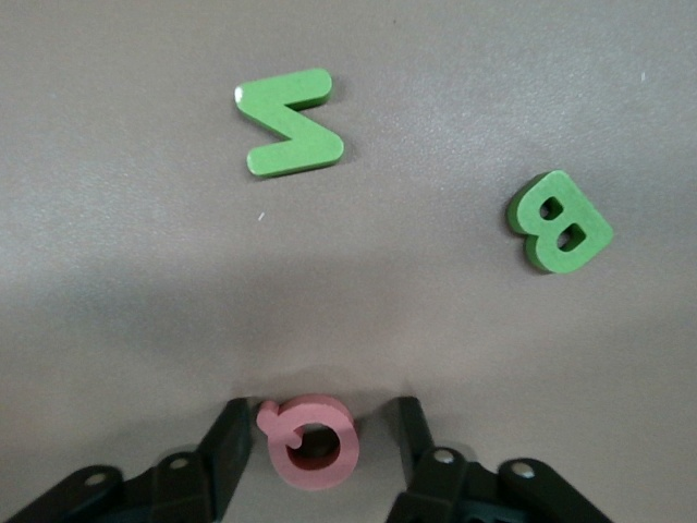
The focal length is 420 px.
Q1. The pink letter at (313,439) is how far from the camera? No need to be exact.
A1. 15cm

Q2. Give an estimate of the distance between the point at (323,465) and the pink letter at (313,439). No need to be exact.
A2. 1cm

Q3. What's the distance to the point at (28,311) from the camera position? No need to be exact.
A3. 15cm

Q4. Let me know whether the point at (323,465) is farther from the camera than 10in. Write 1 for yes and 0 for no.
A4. 0

